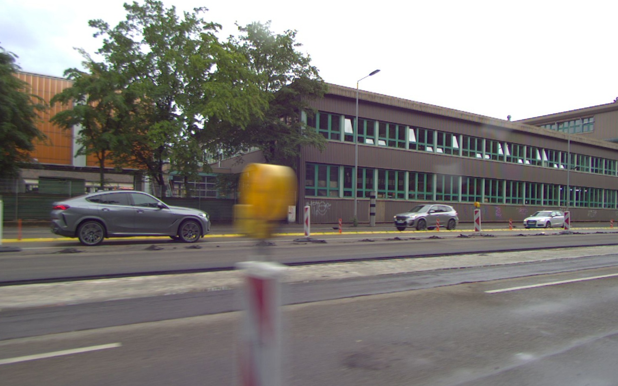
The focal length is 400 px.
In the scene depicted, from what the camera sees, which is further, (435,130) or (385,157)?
(435,130)

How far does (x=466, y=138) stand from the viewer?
4082cm

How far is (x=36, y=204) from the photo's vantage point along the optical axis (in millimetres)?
10945

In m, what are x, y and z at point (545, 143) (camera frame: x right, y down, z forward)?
(27.58, -5.49, 48.17)

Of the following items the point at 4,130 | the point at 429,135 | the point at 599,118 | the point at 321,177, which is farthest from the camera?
the point at 599,118

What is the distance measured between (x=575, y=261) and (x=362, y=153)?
23.3 metres

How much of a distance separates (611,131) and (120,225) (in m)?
70.8

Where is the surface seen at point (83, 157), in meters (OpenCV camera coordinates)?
(-22.94, -3.47, 39.82)

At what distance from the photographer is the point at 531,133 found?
153 ft

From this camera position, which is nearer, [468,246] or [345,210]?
[468,246]

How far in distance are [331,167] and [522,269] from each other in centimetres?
2460

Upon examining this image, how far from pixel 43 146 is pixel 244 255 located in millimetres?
38349

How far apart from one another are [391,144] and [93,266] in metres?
30.8

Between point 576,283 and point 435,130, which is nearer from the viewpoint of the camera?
point 576,283

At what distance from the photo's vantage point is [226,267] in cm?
785

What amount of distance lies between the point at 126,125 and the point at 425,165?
2569 centimetres

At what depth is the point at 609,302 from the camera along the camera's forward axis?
6.12 metres

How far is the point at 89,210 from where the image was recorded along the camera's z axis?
11664mm

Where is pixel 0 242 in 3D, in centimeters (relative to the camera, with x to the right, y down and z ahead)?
(-759, 118, 949)

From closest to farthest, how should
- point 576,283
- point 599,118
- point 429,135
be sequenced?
point 576,283, point 429,135, point 599,118

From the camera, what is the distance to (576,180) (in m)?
51.9

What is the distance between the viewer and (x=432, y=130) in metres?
38.2

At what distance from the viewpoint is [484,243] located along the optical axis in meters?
13.7
